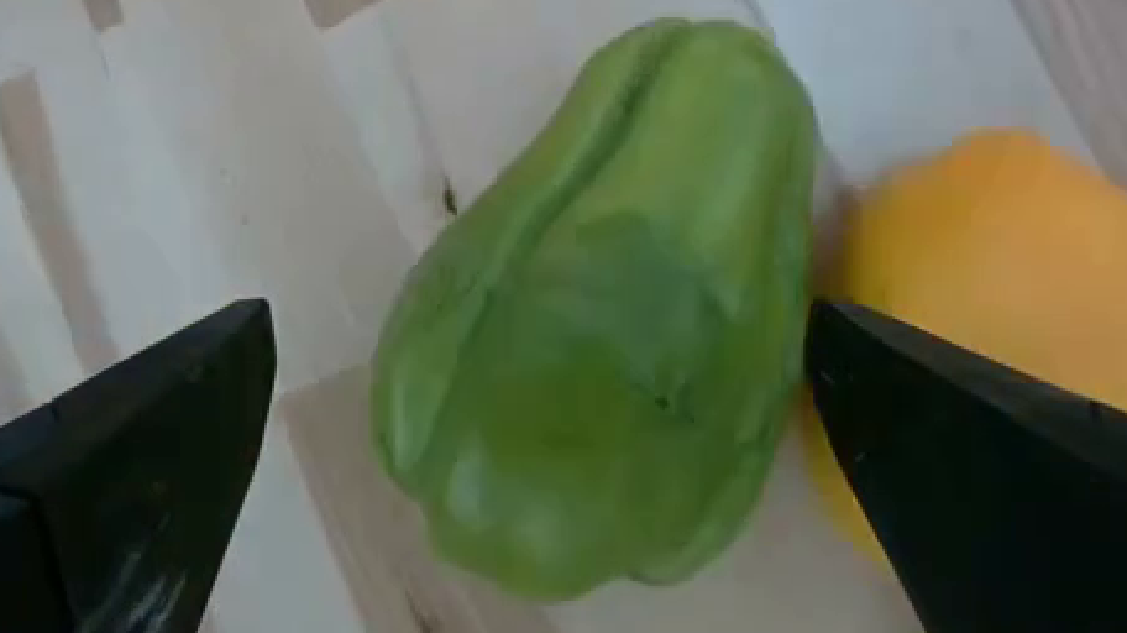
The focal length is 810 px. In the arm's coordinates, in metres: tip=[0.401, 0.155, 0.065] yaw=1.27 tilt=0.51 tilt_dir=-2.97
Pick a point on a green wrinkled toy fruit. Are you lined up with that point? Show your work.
Green wrinkled toy fruit: at (586, 357)
Going straight down, the gripper lands at: (555, 330)
Offset right in the picture: about 0.005 m
Offset up in the picture: about -0.004 m
Picture right, in the arm's axes = (cos(yaw), sin(yaw)) = (cos(1.27), sin(1.27)) = (0.296, 0.955)
Picture up, in the arm's axes = (-sin(yaw), cos(yaw)) = (-0.955, 0.296)
Move = offset right * picture right + offset up * picture up = 0.005 * (0.296, 0.955) + (-0.004) * (-0.955, 0.296) = (0.005, 0.004) m
Goal = tip + move = (0.401, 0.155) + (0.005, 0.004) = (0.406, 0.159) m
Distance to move = sqrt(0.005^2 + 0.004^2) = 0.006 m
Lined up (within 0.02 m)? 0.006 < 0.02, so yes
